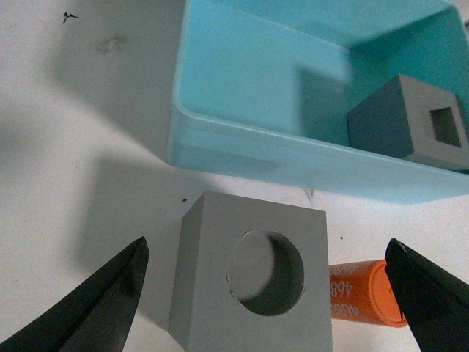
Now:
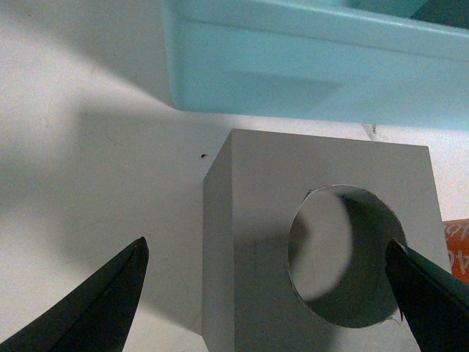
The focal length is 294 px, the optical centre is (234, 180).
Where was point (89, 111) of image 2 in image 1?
[107, 160]
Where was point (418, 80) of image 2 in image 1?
[329, 168]
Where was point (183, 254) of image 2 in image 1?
[162, 271]
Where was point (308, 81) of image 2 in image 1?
[259, 161]
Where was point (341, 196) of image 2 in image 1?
[269, 238]
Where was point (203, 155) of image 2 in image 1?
[184, 200]
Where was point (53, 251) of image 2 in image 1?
[68, 259]
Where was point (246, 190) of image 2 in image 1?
[209, 228]
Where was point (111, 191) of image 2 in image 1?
[116, 219]
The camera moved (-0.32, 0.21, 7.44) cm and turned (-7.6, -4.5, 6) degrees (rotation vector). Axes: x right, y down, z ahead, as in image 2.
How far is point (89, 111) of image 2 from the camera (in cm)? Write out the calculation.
In image 1: (107, 160)
Lens distortion: small
With the camera's turn undone = (107, 160) rotated by (7.6, 4.5, -6) degrees = (129, 134)
Parallax in x = 129 − 89 = 40 px
Pixels from centre = 129 − 234 = -105 px
Depth = (focal length × move right − pixels from centre × move ahead) / parallax = (294 × (-0.32) − (-105) × 7.44) / 40 = (-94.08 − (-781.2)) / 40 = 687.12 / 40 = 17.2 cm
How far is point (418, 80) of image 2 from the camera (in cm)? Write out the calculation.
In image 1: (329, 168)
Lens distortion: small
With the camera's turn undone = (329, 168) rotated by (7.6, 4.5, -6) degrees = (353, 116)
Parallax in x = 353 − 418 = -65 px
Pixels from centre = 353 − 234 = 119 px
Depth = (focal length × move right − pixels from centre × move ahead) / parallax = (294 × (-0.32) − 119 × 7.44) / (-65) = (-94.08 − 885.36) / (-65) = -979.44 / (-65) = 15.1 cm
